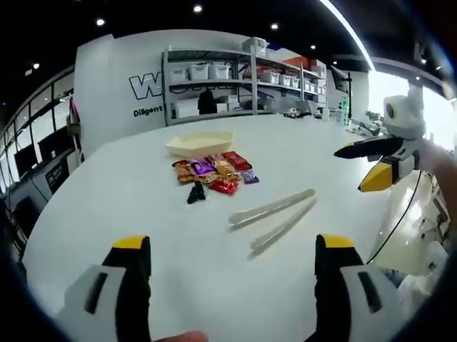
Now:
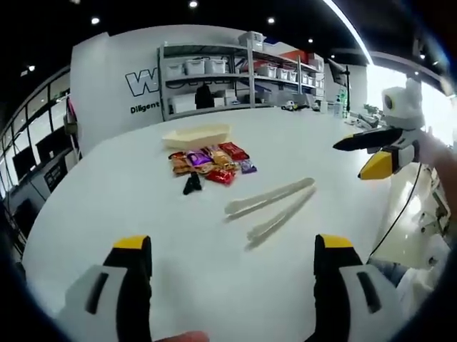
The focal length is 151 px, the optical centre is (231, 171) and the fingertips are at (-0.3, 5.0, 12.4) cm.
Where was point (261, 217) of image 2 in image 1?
[264, 228]
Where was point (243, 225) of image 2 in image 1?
[246, 235]
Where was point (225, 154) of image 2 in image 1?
[228, 163]
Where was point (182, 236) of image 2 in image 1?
[186, 244]
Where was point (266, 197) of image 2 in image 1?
[268, 207]
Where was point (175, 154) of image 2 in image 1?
[179, 162]
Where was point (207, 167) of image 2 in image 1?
[211, 176]
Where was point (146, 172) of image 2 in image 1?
[149, 179]
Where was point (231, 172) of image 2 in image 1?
[234, 182]
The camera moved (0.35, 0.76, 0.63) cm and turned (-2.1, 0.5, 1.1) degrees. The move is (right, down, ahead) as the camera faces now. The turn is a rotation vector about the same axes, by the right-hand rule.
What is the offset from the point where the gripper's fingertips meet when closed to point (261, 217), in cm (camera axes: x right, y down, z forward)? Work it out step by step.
Match in image 1: (264, 228)
Lens distortion: small
With the camera's turn undone = (264, 228) rotated by (2.1, -0.5, -1.1) degrees = (263, 221)
Disparity in y = 221 − 217 = 4 px, too small to triangulate
Depth by eye ≈ 16.6 cm
Right of the camera ≈ 3.5 cm
Down from the camera ≈ 5.4 cm
Offset = (right, down, depth) − fingertips = (3.5, 5.4, 16.6) − (-0.3, 5.0, 12.4) = (3.8, 0.4, 4.2) cm
Between the fingers? no
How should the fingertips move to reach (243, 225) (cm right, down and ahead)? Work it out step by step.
Match in image 1: (246, 235)
Lens distortion: small
With the camera's turn undone = (246, 235) rotated by (2.1, -0.5, -1.1) degrees = (246, 228)
Disparity in x = 246 − 243 = 3 px, too small to triangulate
Depth by eye ≈ 15.8 cm
Right of the camera ≈ 1.4 cm
Down from the camera ≈ 6.0 cm
Offset = (right, down, depth) − fingertips = (1.4, 6.0, 15.8) − (-0.3, 5.0, 12.4) = (1.7, 1.0, 3.4) cm
Between the fingers? no
